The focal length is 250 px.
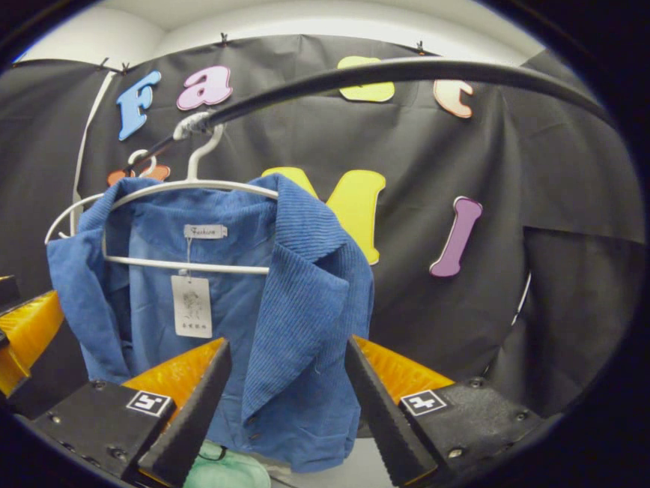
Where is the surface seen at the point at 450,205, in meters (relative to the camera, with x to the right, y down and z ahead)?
(0.393, -0.135, 0.666)

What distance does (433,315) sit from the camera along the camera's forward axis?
0.729 m

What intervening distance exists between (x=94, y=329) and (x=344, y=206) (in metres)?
0.626

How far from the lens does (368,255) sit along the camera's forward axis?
0.665 meters

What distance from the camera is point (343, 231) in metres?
0.227

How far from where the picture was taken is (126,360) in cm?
20.5

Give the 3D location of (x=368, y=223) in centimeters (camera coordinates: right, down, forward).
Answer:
(12.3, -6.3, 65.9)

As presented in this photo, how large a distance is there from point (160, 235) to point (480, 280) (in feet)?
2.970

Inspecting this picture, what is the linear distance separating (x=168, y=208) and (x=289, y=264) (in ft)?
0.525

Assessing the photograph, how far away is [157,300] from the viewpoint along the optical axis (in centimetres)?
23.8

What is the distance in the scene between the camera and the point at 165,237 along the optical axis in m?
0.230

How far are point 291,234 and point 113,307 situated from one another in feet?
0.844

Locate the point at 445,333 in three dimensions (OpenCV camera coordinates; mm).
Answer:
(452, 360, 745)

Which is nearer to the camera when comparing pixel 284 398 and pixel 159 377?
pixel 159 377

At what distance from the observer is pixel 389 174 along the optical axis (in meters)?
0.659

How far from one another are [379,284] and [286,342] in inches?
20.15

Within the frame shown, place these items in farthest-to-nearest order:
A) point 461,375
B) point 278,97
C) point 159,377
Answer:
point 461,375
point 278,97
point 159,377

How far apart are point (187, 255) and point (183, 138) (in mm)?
154

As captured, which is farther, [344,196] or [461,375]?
[461,375]

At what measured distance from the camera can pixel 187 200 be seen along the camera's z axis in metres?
0.235

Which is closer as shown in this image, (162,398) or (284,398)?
(162,398)

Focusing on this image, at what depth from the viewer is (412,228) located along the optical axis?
67.2cm

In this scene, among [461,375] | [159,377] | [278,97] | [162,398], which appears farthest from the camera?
[461,375]
